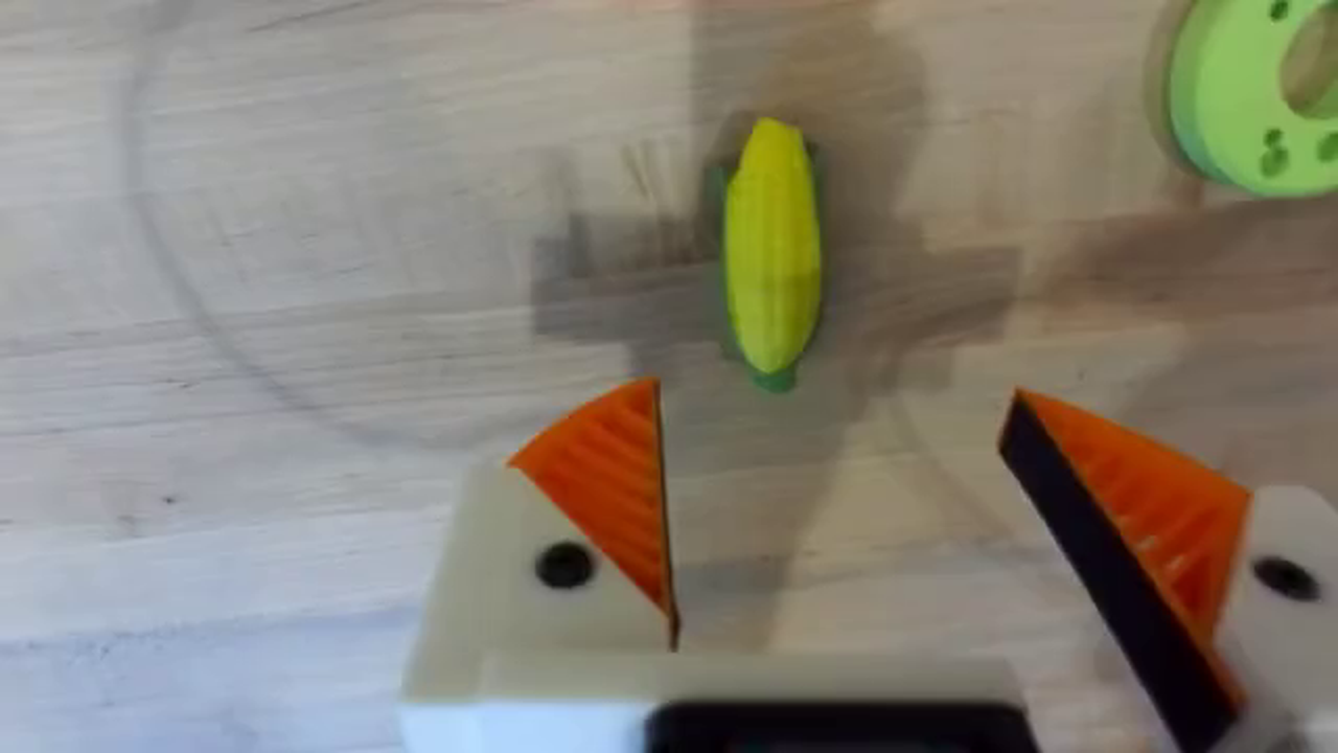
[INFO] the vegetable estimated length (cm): 9.3
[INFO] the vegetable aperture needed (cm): 3.4
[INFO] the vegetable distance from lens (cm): 25.2
